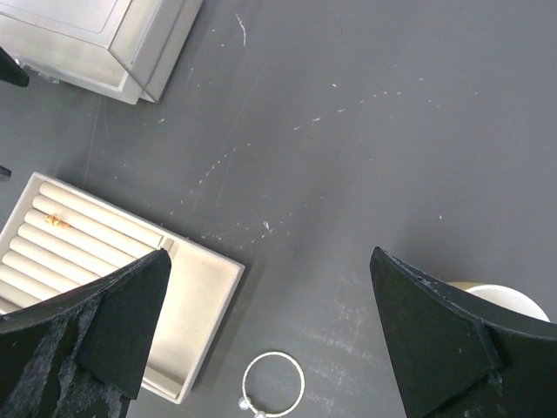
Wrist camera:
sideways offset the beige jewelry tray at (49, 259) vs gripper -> Left 223 mm
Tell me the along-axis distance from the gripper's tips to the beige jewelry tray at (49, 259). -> 100 mm
